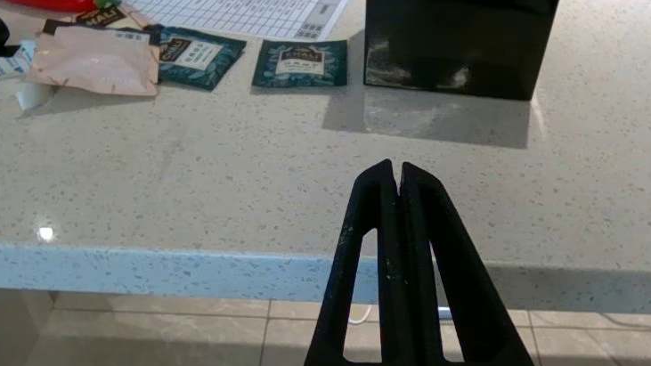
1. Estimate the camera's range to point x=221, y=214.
Somewhere near 0.358 m.
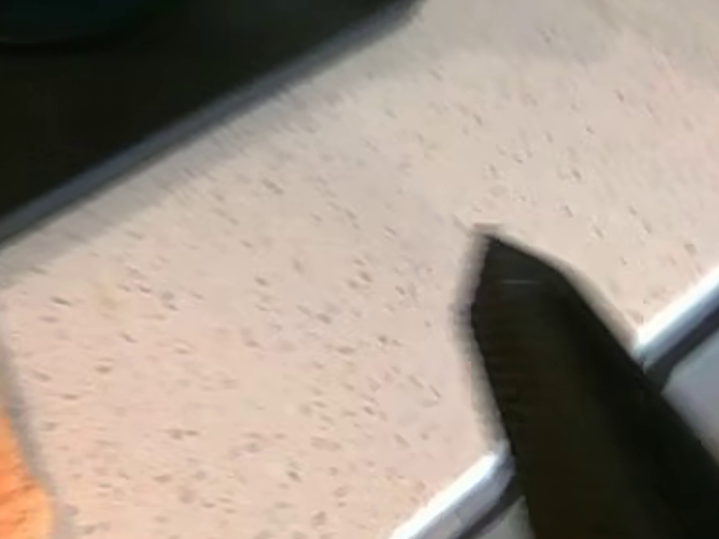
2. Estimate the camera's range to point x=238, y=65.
Somewhere near 0.373 m.
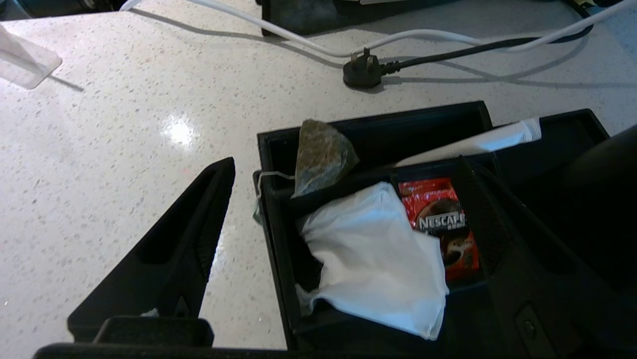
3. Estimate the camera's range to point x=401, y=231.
Somewhere near 0.194 m.
